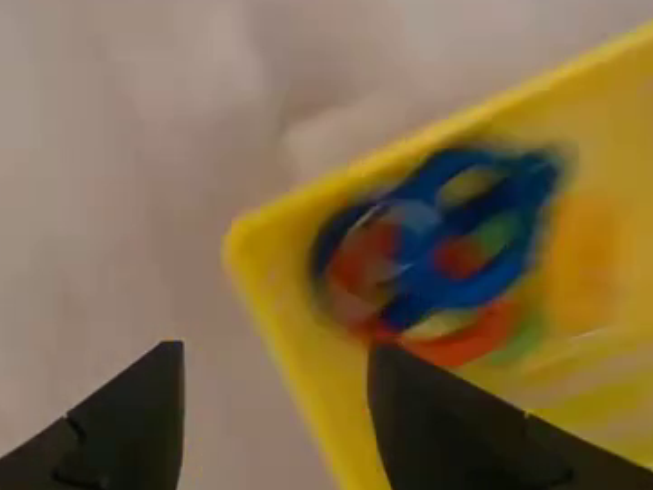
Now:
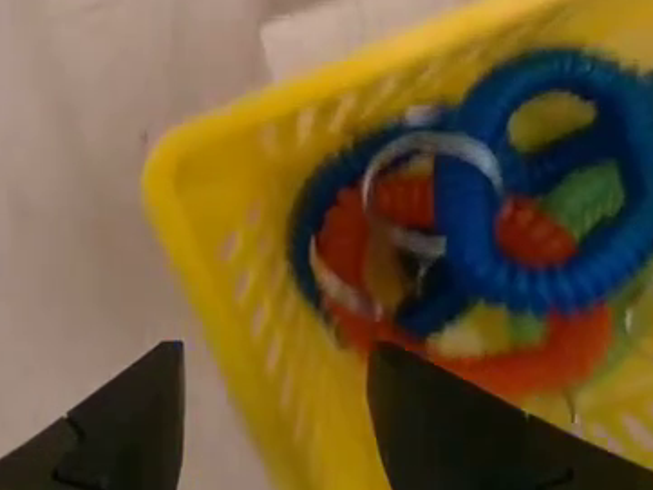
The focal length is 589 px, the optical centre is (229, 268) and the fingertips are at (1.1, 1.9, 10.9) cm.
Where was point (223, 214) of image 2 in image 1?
[268, 261]
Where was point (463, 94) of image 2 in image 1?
[413, 176]
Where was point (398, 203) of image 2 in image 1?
[377, 244]
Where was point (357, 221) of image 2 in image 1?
[352, 258]
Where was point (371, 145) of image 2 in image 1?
[357, 211]
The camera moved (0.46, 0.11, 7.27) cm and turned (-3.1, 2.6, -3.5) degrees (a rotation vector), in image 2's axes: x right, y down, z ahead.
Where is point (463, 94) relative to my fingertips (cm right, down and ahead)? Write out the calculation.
In image 1: (413, 176)
Lens distortion: small
Corrected for the turn = (413, 176) rotated by (3.1, -2.6, 3.5) degrees = (392, 155)
Disparity in x = 392 − 463 = -71 px
Pixels from centre = 392 − 229 = 163 px
Depth = (focal length × move right − pixels from centre × move ahead) / disparity = (589 × 0.46 − 163 × 7.27) / (-71) = (270.94 − 1185.01) / (-71) = -914.07 / (-71) = 12.9 cm
Right of the camera = (x − centre x) × depth / focal length = (463 − 229) × 12.9 / 589 = 5.1 cm
Down from the camera = (y − centre y) × depth / focal length = (94 − 268) × 12.9 / 589 = -3.8 cm
Offset = (right, down, depth) − fingertips = (5.1, -3.8, 12.9) − (1.1, 1.9, 10.9) = (4.0, -5.7, 2.0) cm
Is that point where the fingertips would close? no
